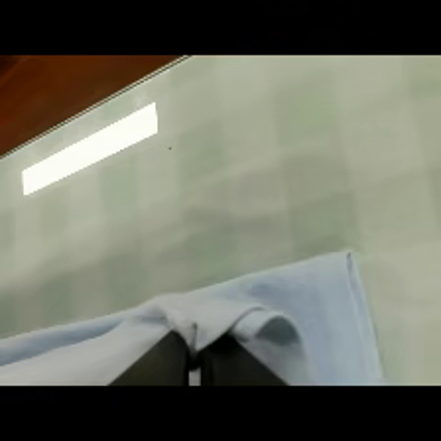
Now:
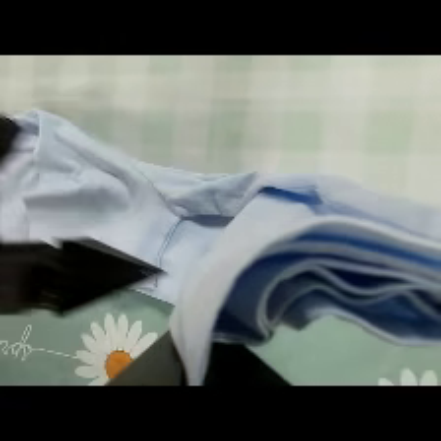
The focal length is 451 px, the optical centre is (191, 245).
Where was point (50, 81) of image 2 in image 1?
out of view
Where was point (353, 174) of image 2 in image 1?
out of view
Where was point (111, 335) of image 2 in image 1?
out of view
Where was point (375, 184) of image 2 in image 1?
out of view
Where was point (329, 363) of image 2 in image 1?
out of view
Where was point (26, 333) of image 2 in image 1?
out of view
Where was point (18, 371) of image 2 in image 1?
out of view
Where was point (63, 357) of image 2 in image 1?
out of view
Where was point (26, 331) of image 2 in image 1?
out of view
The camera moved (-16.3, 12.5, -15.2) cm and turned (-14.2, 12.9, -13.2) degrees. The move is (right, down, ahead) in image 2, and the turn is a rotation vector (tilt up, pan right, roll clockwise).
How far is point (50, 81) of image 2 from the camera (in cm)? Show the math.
Match in image 1: out of view, so can't triangulate
Estimated depth ≈ 55.2 cm
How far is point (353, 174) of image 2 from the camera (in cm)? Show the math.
Match in image 1: out of view, so can't triangulate
Estimated depth ≈ 43.1 cm
